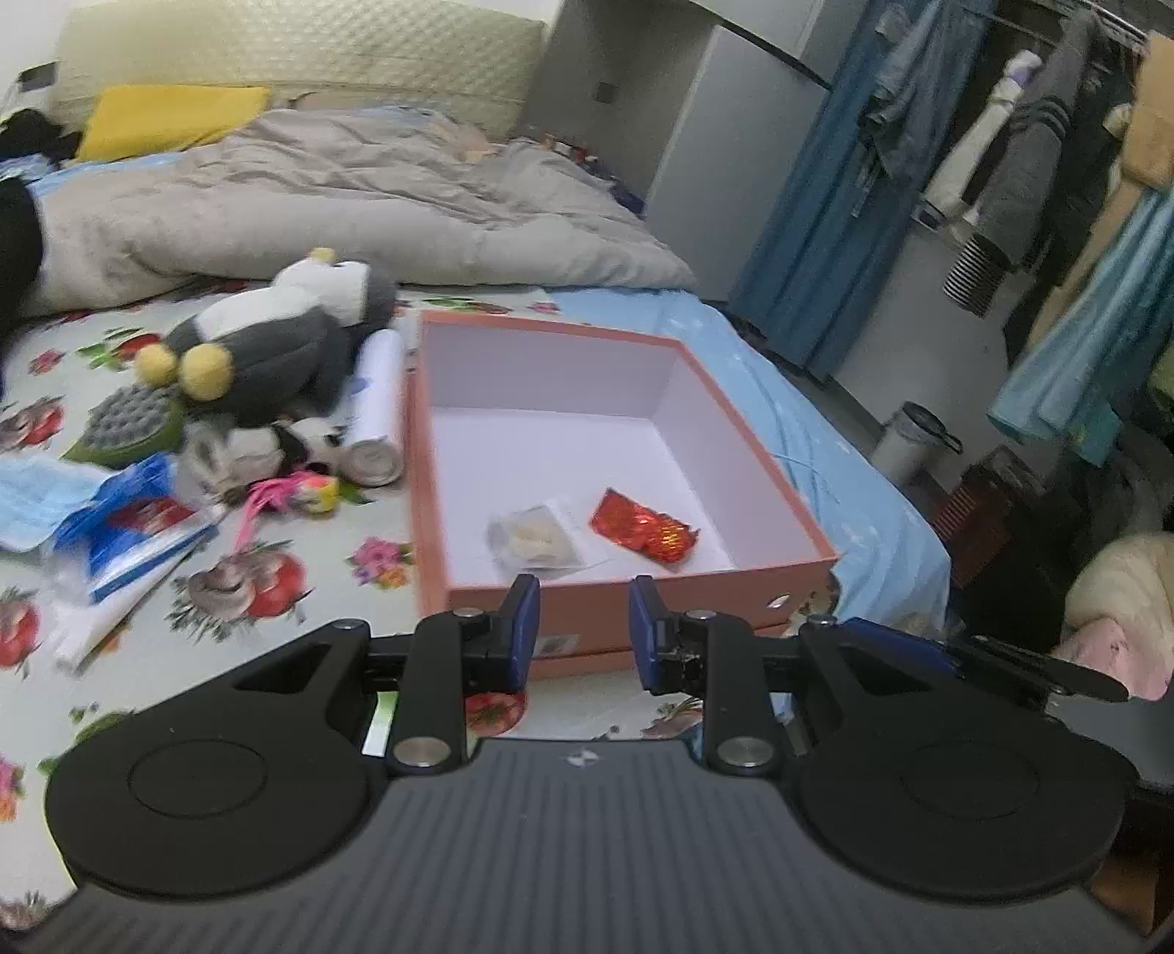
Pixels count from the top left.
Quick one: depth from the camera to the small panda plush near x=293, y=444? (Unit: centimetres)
Approximately 42.6 centimetres.

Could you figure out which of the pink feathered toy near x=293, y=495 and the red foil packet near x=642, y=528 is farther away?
the red foil packet

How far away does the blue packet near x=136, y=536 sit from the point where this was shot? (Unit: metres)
The camera is 0.322 metres from the blue packet near x=136, y=536.

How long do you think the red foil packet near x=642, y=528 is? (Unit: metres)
Around 0.100 metres long.

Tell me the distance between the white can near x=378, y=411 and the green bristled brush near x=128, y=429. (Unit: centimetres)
The distance is about 25.0 centimetres.

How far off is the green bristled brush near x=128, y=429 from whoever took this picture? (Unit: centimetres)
Close to 36.8 centimetres.

